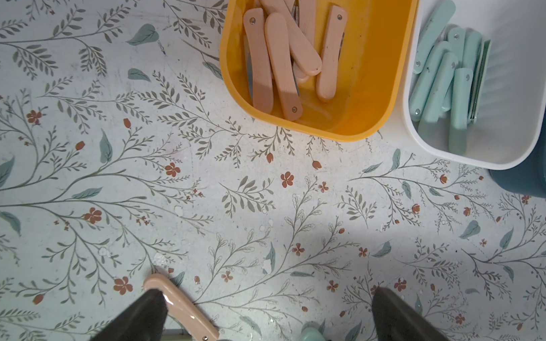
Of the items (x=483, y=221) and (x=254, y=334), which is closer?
(x=254, y=334)

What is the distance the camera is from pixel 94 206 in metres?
0.236

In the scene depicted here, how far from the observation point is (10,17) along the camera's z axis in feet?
0.736

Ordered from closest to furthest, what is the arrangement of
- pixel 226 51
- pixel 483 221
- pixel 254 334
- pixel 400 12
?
pixel 226 51 < pixel 400 12 < pixel 254 334 < pixel 483 221

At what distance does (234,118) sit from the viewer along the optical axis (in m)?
0.251

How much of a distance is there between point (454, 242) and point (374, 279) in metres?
0.117

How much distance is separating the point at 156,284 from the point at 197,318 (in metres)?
0.055

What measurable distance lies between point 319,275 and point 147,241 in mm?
196

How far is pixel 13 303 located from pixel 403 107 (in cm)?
42.7

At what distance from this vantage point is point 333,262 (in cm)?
26.9

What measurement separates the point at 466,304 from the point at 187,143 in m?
0.399

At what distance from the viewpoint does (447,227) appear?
0.286 m

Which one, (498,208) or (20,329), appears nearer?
(20,329)

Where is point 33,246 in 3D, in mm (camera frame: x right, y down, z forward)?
(-244, 73, 229)

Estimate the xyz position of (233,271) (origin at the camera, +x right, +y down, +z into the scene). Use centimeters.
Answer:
(-4.5, 10.8, 25.5)

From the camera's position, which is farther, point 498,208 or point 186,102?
point 498,208

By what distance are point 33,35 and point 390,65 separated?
35.4cm

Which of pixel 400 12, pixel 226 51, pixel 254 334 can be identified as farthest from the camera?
pixel 254 334

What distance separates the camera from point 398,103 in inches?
8.52

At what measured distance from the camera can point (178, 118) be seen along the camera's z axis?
24.5 centimetres

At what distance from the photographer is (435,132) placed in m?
0.275

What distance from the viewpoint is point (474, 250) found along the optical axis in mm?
293

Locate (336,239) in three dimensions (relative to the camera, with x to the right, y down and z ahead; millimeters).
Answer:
(75, 77, 269)
